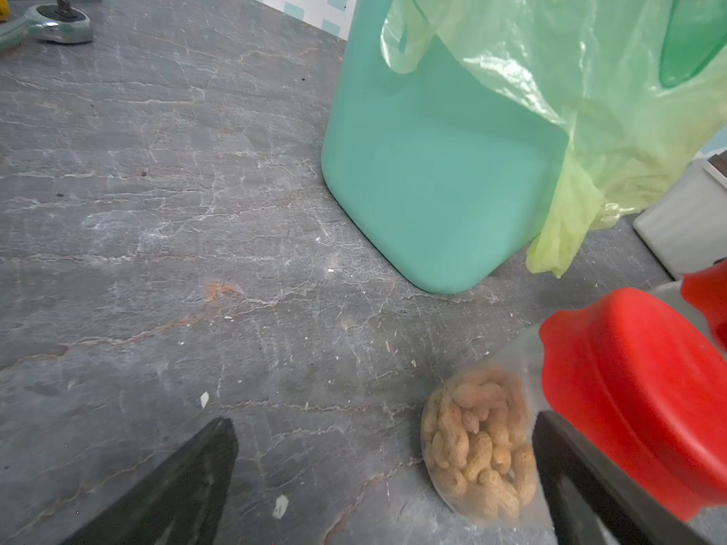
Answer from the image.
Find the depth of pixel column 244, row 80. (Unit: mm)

315 mm

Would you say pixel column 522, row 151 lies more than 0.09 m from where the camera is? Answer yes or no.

yes

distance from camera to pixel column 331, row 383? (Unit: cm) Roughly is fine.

18 cm

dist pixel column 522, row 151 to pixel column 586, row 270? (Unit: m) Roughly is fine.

0.32 m

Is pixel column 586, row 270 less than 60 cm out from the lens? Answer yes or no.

yes

